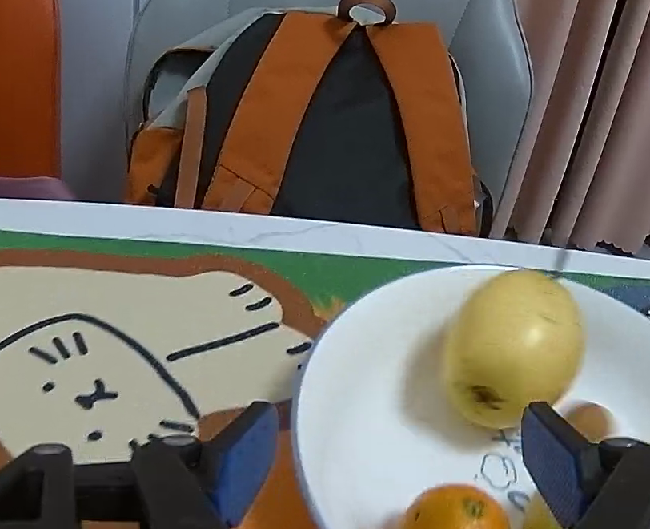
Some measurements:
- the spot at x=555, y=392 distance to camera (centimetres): 23.0
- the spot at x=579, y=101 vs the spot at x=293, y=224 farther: spot at x=579, y=101
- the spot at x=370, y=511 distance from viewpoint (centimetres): 19.7
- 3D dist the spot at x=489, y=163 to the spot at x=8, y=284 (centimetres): 50.4
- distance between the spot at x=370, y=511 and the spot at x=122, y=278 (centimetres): 19.3
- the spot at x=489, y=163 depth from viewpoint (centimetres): 63.5
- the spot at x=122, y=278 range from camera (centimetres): 31.8
